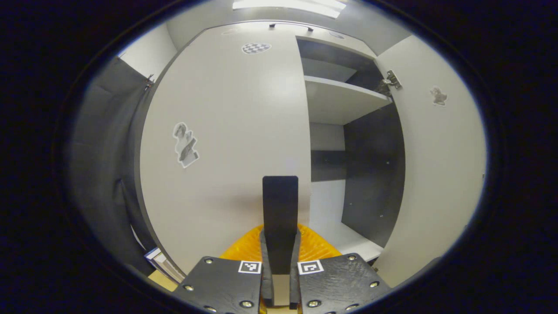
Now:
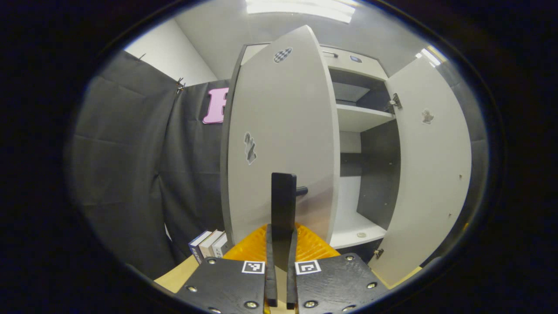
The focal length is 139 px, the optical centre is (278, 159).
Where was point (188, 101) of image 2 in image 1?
hidden
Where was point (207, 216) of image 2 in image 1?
hidden
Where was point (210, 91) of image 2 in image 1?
hidden
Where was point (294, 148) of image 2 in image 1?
[268, 146]
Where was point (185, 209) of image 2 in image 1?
hidden
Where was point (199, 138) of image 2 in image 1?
hidden
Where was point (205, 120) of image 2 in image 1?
hidden
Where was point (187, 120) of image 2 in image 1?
hidden
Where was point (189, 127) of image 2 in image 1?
hidden
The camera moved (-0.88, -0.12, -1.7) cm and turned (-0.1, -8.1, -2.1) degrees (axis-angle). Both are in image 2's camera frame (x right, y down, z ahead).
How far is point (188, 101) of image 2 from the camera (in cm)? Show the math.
In image 1: hidden, so can't triangulate
Depth ≈ 76.5 cm
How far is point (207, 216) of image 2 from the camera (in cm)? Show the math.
In image 1: hidden, so can't triangulate
Depth ≈ 73.4 cm
